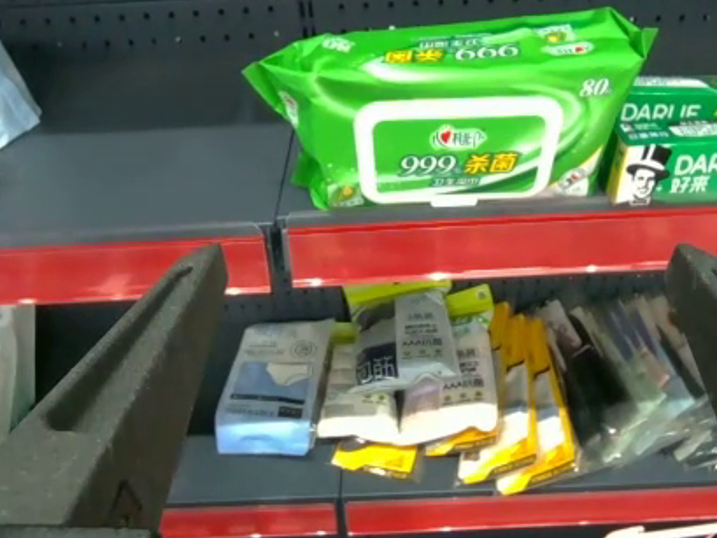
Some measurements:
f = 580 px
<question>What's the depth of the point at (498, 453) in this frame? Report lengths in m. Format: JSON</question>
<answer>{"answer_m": 0.627}</answer>
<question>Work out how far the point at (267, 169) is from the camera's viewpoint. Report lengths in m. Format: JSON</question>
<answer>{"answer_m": 0.436}</answer>
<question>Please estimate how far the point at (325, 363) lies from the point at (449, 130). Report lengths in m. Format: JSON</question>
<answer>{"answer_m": 0.485}</answer>
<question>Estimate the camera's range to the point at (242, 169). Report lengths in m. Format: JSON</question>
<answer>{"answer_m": 0.439}</answer>
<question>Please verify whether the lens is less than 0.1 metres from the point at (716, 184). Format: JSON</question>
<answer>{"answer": false}</answer>
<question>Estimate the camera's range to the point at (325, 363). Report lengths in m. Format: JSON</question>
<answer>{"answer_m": 0.750}</answer>
